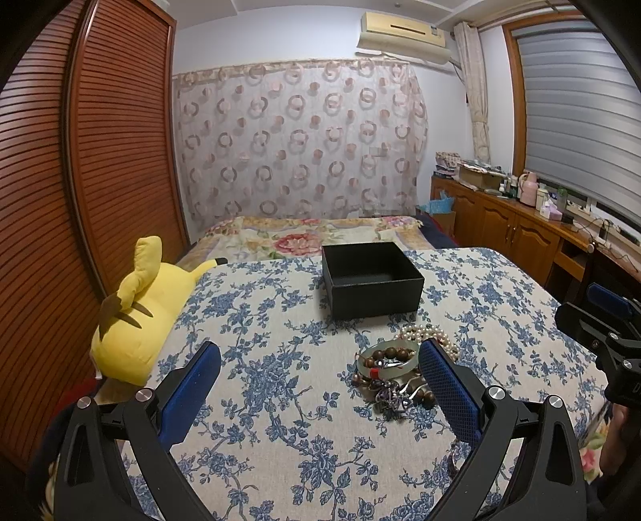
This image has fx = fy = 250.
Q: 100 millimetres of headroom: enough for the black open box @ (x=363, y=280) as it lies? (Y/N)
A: Y.
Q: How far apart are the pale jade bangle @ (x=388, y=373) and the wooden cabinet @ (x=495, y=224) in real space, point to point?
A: Best guess: 1679 millimetres.
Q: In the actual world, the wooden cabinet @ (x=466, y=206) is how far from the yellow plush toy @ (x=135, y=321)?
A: The distance is about 2123 millimetres.
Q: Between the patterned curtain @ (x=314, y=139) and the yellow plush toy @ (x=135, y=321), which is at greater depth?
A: That's the patterned curtain.
